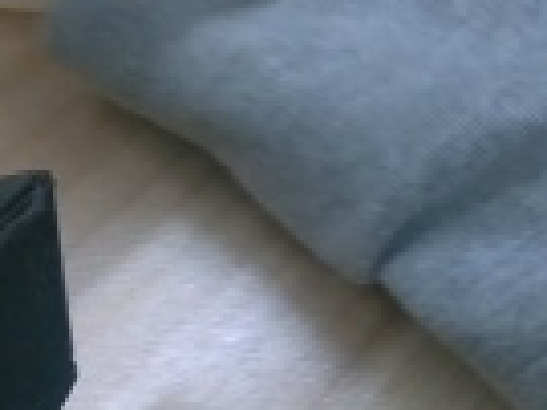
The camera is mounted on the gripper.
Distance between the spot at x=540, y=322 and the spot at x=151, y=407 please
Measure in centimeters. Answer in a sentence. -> Measured in 3D, the distance from the spot at x=540, y=322 to the spot at x=151, y=407 is 6.2 cm.
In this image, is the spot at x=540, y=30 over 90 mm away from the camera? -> yep
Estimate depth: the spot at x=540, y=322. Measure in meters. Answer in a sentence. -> The estimated depth of the spot at x=540, y=322 from the camera is 0.098 m.
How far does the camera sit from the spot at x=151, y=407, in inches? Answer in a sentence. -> The spot at x=151, y=407 is at a depth of 5.2 in.
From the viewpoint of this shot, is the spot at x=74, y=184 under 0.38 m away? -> yep
